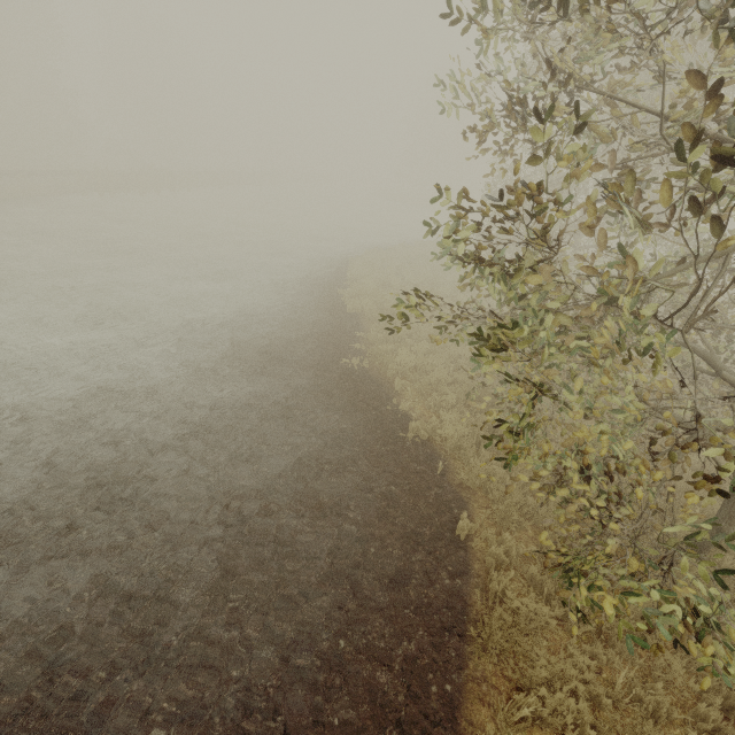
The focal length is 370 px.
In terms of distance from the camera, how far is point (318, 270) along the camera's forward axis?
1736cm

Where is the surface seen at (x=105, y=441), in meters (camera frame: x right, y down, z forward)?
(-4.71, 1.33, 6.60)

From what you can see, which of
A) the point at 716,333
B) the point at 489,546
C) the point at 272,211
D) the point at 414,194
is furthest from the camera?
the point at 414,194

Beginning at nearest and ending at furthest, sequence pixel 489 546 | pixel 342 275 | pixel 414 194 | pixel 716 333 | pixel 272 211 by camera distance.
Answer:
pixel 489 546, pixel 716 333, pixel 342 275, pixel 272 211, pixel 414 194

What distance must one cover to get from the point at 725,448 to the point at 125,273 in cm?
1704

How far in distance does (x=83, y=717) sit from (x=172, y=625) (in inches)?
37.2

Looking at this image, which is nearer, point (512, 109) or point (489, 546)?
point (512, 109)

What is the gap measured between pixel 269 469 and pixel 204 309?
7633 millimetres

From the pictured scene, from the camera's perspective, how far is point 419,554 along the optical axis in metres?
5.37

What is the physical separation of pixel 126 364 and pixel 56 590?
5546 millimetres

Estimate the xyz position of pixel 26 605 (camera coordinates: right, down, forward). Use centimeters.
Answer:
(-395, 276, 426)

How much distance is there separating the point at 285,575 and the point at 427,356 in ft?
23.3

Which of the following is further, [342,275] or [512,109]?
[342,275]

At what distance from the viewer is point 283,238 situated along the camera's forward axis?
74.7 feet

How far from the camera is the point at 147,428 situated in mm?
6992

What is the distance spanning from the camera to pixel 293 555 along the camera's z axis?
5.15 metres

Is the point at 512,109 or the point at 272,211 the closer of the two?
the point at 512,109

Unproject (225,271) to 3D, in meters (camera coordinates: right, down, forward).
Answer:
(-6.08, -4.11, 15.74)

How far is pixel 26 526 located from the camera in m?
5.08
